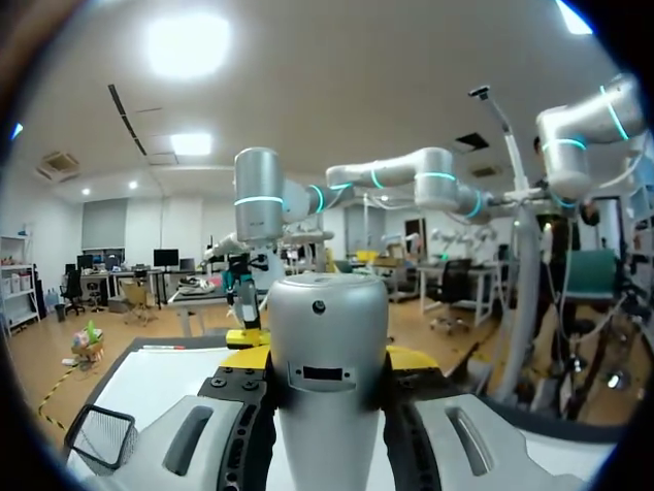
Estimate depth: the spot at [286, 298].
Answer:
0.07 metres
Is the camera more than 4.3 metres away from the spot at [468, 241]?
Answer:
no
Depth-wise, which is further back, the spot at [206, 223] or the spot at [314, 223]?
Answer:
the spot at [206, 223]
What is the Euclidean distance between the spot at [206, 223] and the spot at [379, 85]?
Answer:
4.19 metres
